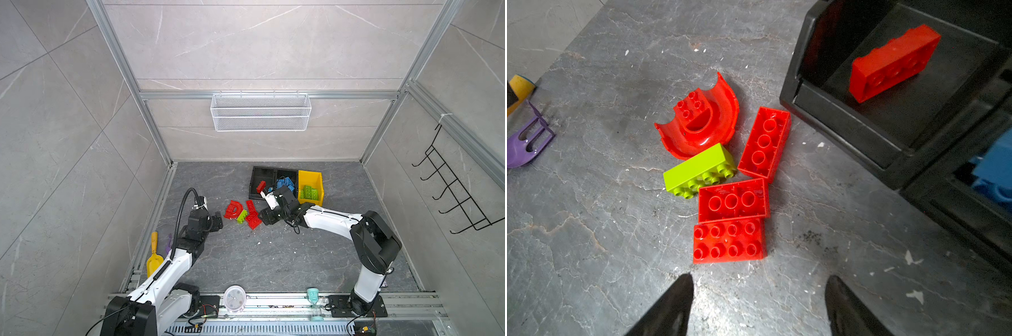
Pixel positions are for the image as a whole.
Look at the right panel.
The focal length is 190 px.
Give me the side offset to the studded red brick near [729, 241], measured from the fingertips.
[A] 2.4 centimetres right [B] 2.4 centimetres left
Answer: B
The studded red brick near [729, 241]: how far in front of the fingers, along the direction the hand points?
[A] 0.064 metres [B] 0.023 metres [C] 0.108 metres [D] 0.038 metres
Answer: A
